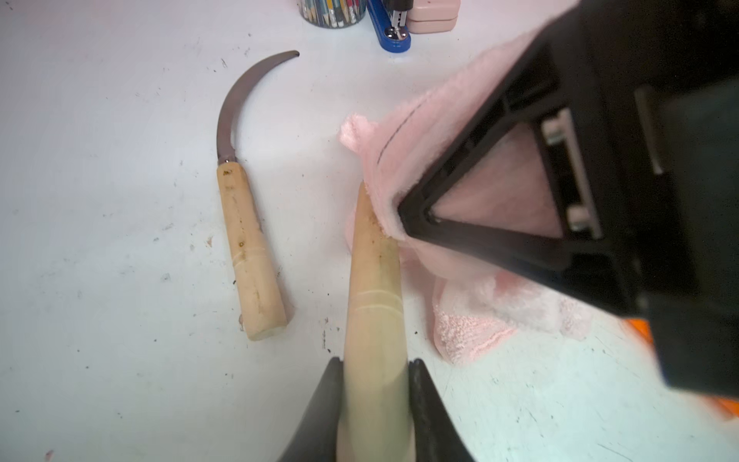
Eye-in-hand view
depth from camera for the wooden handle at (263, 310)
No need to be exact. 15 centimeters
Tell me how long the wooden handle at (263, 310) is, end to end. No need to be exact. 13 centimeters
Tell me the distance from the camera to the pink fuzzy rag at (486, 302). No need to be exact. 11 centimeters
